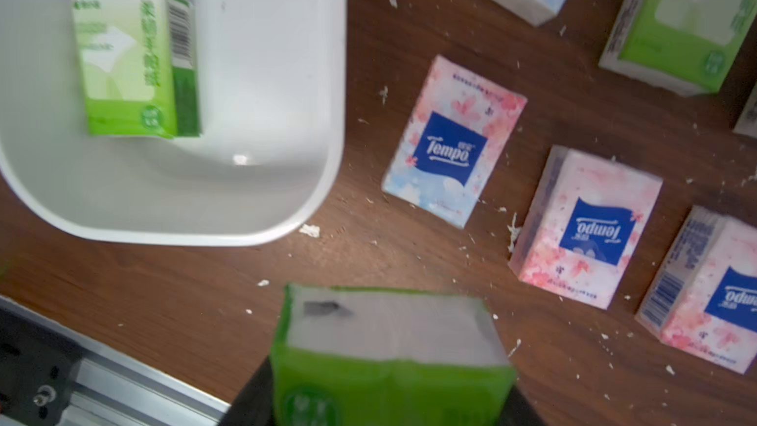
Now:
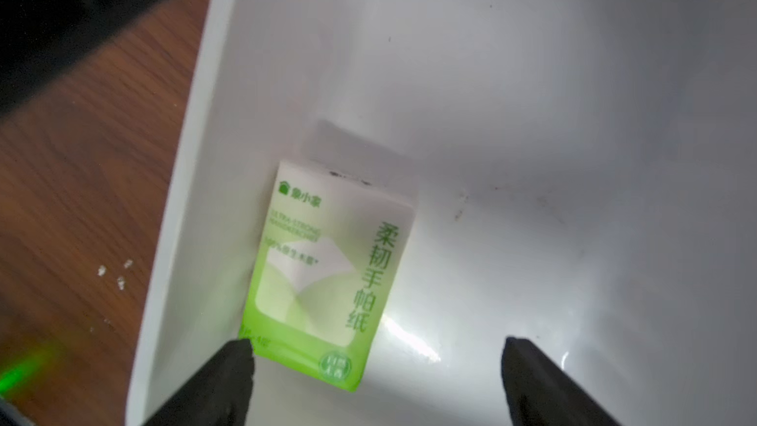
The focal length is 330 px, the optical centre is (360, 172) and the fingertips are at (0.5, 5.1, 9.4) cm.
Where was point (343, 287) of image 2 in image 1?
[133, 56]
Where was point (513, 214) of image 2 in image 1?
out of view
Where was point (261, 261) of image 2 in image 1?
[81, 65]
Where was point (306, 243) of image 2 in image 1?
[101, 36]
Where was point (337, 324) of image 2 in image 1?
[140, 85]
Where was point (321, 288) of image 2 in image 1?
[121, 63]
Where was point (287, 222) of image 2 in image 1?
[85, 27]
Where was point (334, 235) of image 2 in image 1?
[115, 22]
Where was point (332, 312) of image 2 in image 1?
[134, 77]
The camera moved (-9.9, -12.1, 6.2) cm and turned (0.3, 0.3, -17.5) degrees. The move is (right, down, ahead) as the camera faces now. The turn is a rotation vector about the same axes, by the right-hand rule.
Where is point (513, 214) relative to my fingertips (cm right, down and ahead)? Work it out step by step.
Match in image 1: out of view, so can't triangulate
Depth ~ 14.0 cm
Right of the camera = (x - centre x) * depth / focal length = (513 - 360) * 14.0 / 330 = 6.5 cm
Down from the camera = (y - centre y) * depth / focal length = (214 - 172) * 14.0 / 330 = 1.8 cm
Offset = (right, down, depth) - fingertips = (6.5, 1.8, 14.0) - (0.5, 5.1, 9.4) = (6.0, -3.3, 4.6) cm
Between the fingers? no
